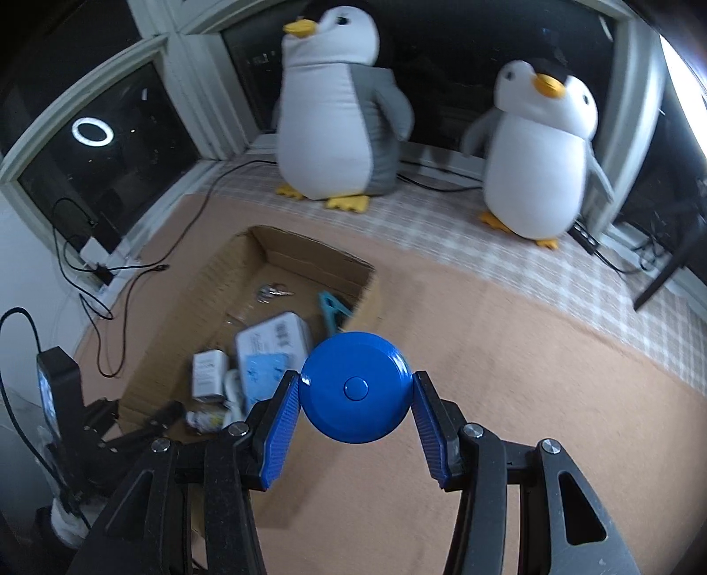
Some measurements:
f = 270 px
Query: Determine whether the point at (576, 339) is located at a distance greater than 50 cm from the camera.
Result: no
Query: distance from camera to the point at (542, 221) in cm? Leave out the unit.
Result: 23.6
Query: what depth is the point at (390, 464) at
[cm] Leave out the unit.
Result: 19.5
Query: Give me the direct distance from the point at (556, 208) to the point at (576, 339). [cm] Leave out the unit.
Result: 13.8
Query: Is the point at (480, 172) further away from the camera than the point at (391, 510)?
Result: yes
